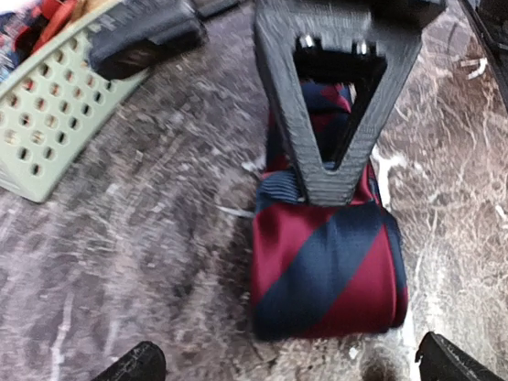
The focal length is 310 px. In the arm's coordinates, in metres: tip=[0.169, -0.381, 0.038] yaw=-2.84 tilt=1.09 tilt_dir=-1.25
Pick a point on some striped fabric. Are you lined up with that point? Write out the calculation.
Striped fabric: pixel (328, 270)
Where the gripper would land if it went straight down: (295, 369)
Error right in the picture ≈ 0.012 m
Error up in the picture ≈ 0.027 m
Picture right, in the arm's axes = (cos(yaw), sin(yaw)) = (cos(-2.84), sin(-2.84)) = (-0.955, -0.297)
Picture up, in the arm's axes = (-sin(yaw), cos(yaw)) = (0.297, -0.955)
Move = error right × picture right + error up × picture up = 0.012 × (-0.955, -0.297) + 0.027 × (0.297, -0.955) = (-0.003, -0.029) m
Target = tip + move = (0.169, -0.381) + (-0.003, -0.029) = (0.166, -0.410) m
Distance to move = √((-0.003)² + (-0.029)²) = 0.029 m
Lined up (within 0.02 m)? 0.029 ≥ 0.02, so no
